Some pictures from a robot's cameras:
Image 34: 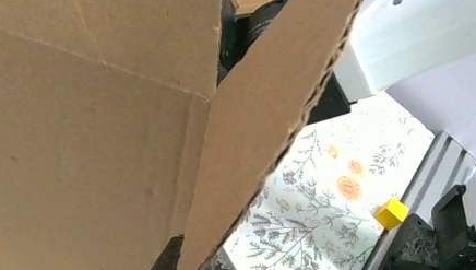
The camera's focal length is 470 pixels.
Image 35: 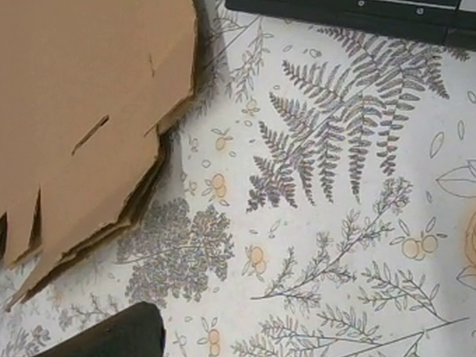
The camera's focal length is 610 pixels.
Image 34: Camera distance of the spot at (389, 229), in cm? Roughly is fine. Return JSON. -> {"estimate_cm": 58}
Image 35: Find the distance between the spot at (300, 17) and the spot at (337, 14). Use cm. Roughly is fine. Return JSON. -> {"estimate_cm": 3}
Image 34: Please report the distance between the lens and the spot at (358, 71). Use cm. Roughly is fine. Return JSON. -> {"estimate_cm": 29}
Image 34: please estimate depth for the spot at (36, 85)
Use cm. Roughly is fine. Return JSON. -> {"estimate_cm": 13}
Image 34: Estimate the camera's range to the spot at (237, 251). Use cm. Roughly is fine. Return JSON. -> {"estimate_cm": 46}
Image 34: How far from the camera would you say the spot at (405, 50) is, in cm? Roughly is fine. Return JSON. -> {"estimate_cm": 28}
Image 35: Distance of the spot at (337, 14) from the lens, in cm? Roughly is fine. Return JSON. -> {"estimate_cm": 30}
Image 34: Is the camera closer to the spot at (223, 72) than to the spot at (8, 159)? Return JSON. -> {"estimate": false}
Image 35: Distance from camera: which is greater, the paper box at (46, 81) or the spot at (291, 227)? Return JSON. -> {"estimate": "paper box at (46, 81)"}
